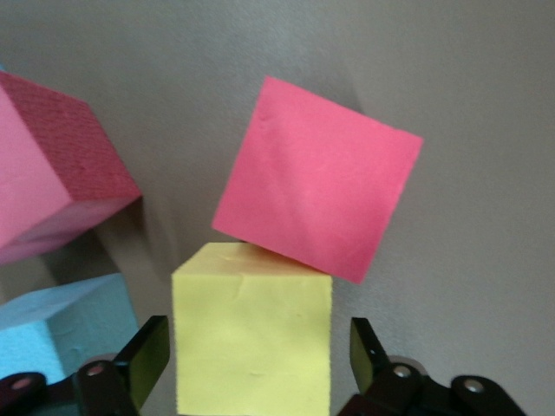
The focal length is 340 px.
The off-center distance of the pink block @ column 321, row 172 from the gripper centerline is 2.5 cm to the right.
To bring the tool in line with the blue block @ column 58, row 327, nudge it left.
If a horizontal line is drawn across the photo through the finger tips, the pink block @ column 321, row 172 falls above it.
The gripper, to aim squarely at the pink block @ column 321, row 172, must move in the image up.
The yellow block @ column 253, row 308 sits 4.2 cm from the gripper's fingertips.
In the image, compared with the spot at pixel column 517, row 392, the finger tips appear higher.
